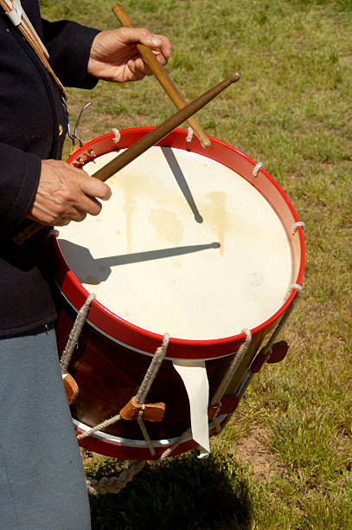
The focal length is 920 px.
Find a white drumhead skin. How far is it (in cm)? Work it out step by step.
Pixel: (182, 248)
Edge pixels: (60, 227), (291, 281)
Span in pixels = √((291 − 60)² + (281 − 227)²) = 237 px
Physical span ≈ 37.5 cm
Distance = focal length × physical span ÷ span in pixels = 920 × 37.5 ÷ 237 = 145.6 cm
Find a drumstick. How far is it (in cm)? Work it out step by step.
Pixel: (143, 145)
Edge pixels: (15, 242), (238, 72)
Span in pixels = √((238 − 15)² + (242 − 72)²) = 280 px
Physical span ≈ 38.7 cm
Distance = focal length × physical span ÷ span in pixels = 920 × 38.7 ÷ 280 = 127.2 cm
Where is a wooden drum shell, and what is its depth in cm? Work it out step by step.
Pixel: (136, 345)
Edge pixels: (105, 452), (227, 145)
Span in pixels = √((227 − 105)² + (452 − 145)²) = 330 px
Physical span ≈ 50.0 cm
Distance = focal length × physical span ÷ span in pixels = 920 × 50.0 ÷ 330 = 139.4 cm
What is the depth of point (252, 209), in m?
1.581
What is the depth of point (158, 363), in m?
1.325
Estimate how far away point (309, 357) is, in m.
2.165
